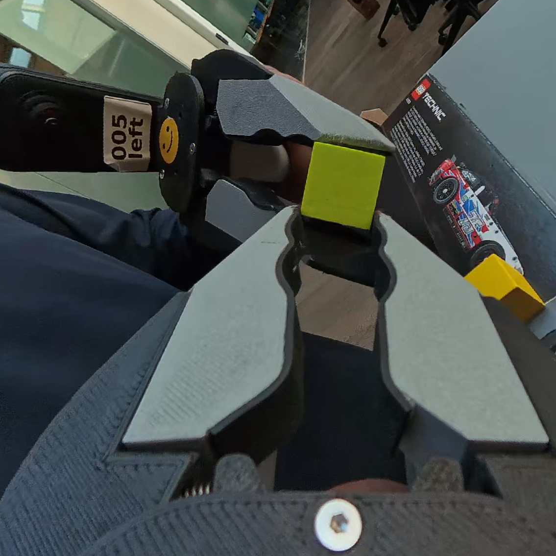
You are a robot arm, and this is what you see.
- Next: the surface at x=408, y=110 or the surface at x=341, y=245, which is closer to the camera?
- The surface at x=341, y=245.
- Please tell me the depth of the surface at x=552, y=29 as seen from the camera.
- 0.59 meters.
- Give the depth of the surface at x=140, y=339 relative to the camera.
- 0.09 meters.
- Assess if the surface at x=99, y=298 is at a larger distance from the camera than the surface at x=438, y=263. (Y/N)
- Y.
